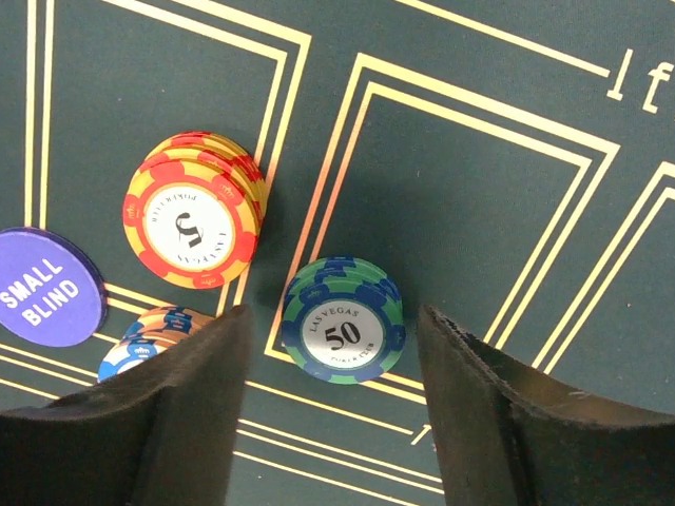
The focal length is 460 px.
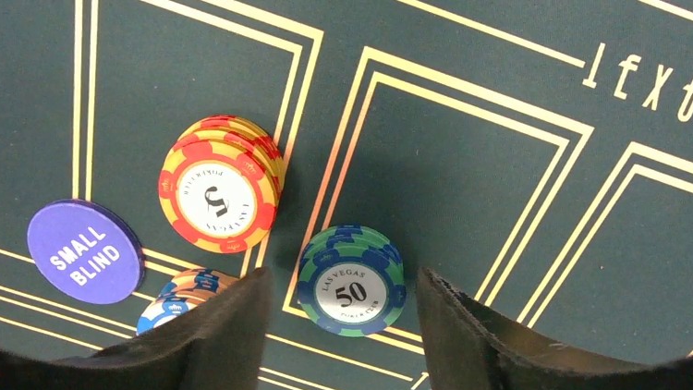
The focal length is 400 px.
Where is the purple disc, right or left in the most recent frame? left
